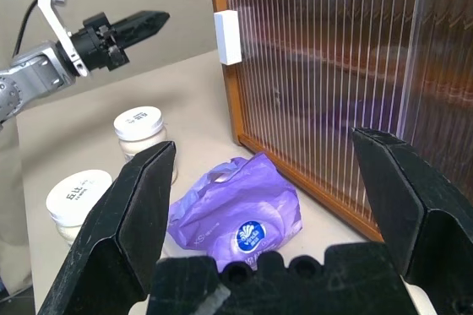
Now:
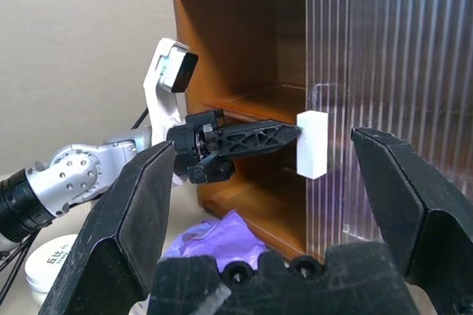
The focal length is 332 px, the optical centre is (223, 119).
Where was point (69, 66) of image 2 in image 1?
out of view
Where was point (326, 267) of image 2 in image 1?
on the gripper
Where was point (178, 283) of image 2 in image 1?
on the gripper
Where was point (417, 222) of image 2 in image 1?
on the gripper
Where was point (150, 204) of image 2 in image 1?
on the gripper
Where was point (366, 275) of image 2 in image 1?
on the gripper
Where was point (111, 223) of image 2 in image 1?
on the gripper
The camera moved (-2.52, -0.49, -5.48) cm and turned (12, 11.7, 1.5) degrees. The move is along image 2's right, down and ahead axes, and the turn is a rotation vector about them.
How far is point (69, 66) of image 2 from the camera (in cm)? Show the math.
In image 1: out of view, so can't triangulate
Depth by eye ≈ 76.9 cm
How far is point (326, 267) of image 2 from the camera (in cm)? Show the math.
In image 1: it moves with the camera, so can't triangulate
Depth by eye ≈ 5.9 cm
